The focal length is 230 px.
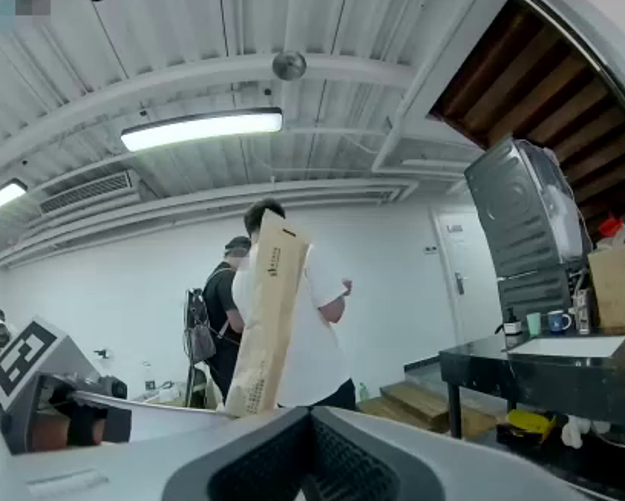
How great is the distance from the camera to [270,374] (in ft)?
0.41

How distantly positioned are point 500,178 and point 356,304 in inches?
73.84

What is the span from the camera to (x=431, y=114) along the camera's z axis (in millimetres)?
1887

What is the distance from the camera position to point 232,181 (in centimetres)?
270.9

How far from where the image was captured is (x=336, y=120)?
6.959 feet

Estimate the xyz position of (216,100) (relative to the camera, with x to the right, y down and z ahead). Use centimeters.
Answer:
(-75.3, -122.6, 168.8)

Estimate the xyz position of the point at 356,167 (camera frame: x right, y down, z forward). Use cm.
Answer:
(53.1, -103.1, 283.8)

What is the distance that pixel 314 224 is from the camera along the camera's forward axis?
2.86m

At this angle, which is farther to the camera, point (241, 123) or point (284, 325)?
point (241, 123)

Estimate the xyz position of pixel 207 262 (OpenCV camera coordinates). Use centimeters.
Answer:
(-119.2, 11.4, 251.7)

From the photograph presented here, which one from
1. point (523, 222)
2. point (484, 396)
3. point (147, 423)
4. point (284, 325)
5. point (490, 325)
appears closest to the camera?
point (147, 423)

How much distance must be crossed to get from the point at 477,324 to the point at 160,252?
13.804ft

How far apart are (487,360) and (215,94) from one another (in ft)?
7.71

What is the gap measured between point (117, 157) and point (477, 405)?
3.49 meters

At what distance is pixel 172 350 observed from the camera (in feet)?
7.06

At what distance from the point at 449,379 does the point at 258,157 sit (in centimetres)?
253.5

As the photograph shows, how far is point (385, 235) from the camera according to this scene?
293.0cm

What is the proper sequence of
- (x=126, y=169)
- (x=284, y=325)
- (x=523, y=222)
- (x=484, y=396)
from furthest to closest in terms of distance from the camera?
(x=126, y=169) → (x=484, y=396) → (x=523, y=222) → (x=284, y=325)

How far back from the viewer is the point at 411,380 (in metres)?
2.22

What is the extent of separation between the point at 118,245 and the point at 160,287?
839 mm

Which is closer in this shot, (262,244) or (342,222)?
(262,244)

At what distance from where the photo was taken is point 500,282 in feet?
4.24

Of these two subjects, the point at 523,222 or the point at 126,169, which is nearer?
the point at 523,222
